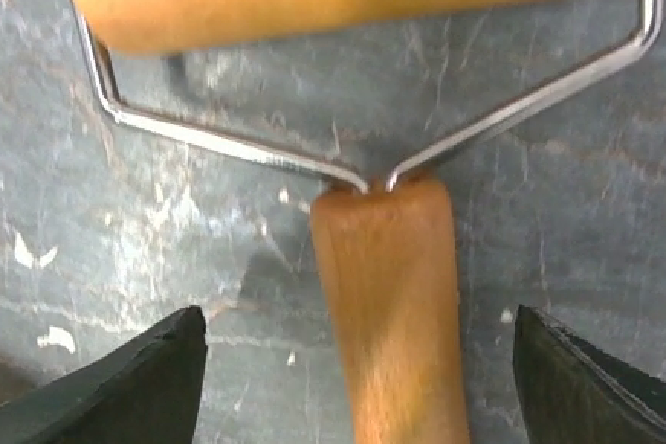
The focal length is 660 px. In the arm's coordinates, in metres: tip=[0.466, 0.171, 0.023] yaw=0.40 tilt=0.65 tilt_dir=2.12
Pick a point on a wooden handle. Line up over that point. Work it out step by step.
Wooden handle: pixel (384, 231)
Spot straight below the gripper: (359, 320)
Error right in the image ≈ 0.007 m
Error up in the image ≈ 0.023 m
Image right, in the arm's axes = (cos(yaw), sin(yaw)) = (cos(0.40), sin(0.40)) = (0.921, 0.389)
Image up, in the arm's axes = (-sin(yaw), cos(yaw)) = (-0.389, 0.921)
Move = error right × image right + error up × image up = 0.007 × (0.921, 0.389) + 0.023 × (-0.389, 0.921) = (-0.002, 0.024) m
Target = tip + move = (0.466, 0.171) + (-0.002, 0.024) = (0.464, 0.195) m
Length of the move = √((-0.002)² + 0.024²) = 0.024 m
Lined up already (within 0.02 m)? 0.024 ≥ 0.02, so no
